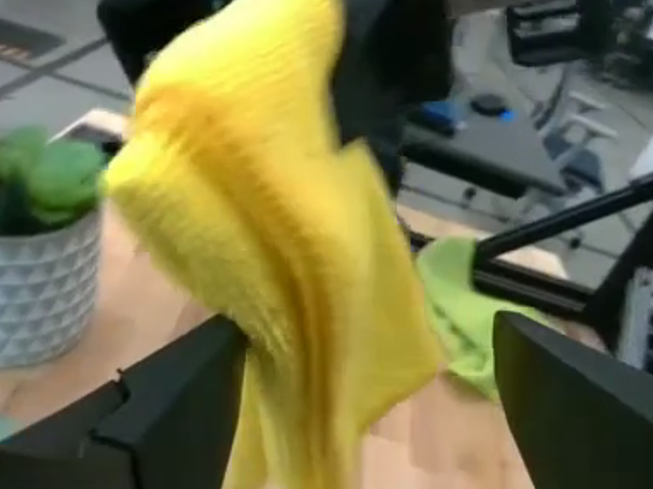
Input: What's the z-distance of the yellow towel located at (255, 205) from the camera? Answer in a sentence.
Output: The yellow towel appears at a camera distance of 0.109 meters.
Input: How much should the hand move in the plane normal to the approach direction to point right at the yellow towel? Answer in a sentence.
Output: Before approaching the yellow towel, the arm must first move 0.023 meters left and 0.024 meters up.
